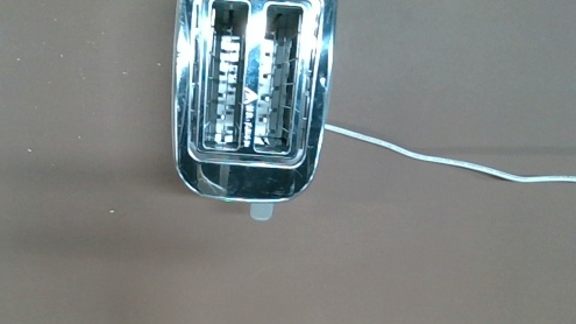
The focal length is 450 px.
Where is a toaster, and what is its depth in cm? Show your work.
Pixel: (253, 76)
Opposite edges: (173, 67), (330, 78)
Apparent size = √((330 − 173)² + (78 − 67)²) = 157 px
Actual size ≈ 15.2 cm
Distance from the camera = focal length × actual size ÷ apparent size = 450 × 15.2 ÷ 157 = 43.6 cm
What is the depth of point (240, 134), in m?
0.45
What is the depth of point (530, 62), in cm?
60.0
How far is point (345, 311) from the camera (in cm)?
70.7
